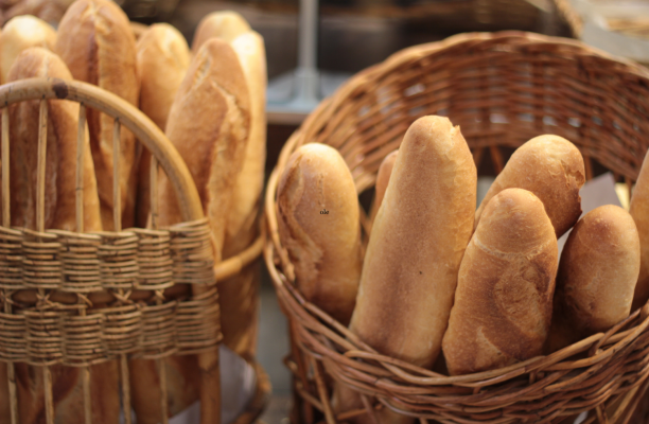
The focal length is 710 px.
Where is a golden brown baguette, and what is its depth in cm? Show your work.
Location: (247, 209)
Edge pixels: (238, 352), (257, 34)
Span in the image = sqrt((257 - 238)^2 + (352 - 34)^2) = 319 px
Real span ≈ 38.0 cm
Depth = focal length * real span / span in the image = 710 * 38.0 / 319 = 84.6 cm
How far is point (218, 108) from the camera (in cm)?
75.4
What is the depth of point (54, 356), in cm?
70.4
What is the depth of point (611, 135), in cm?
89.2
